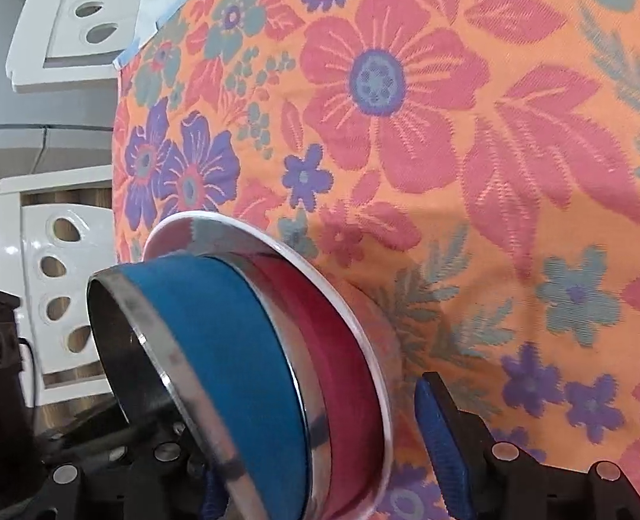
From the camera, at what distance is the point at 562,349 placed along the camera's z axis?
11.3 cm

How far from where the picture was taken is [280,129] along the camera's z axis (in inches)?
7.66

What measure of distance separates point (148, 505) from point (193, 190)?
0.741 feet

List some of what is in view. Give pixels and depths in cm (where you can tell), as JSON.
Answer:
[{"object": "red bowl", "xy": [340, 360], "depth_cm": 10.4}, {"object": "white-rimmed bowl", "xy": [378, 377]}]

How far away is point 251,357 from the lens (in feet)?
0.304

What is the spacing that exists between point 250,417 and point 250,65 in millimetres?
206

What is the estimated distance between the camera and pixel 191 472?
7.2cm

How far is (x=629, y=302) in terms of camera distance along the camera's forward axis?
96 millimetres

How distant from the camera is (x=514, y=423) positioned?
12.5 cm

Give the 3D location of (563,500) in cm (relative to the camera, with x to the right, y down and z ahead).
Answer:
(5.5, 5.3, 5.5)

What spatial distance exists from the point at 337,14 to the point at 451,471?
0.679 feet

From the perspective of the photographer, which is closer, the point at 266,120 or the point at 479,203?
the point at 479,203

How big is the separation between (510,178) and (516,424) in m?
0.100

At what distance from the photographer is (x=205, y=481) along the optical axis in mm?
70

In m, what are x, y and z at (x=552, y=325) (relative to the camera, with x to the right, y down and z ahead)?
(0.087, 0.023, 0.116)

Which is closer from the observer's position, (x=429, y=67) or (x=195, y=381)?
(x=195, y=381)

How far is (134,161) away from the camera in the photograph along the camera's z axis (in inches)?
12.37

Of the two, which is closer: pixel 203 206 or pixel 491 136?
pixel 491 136
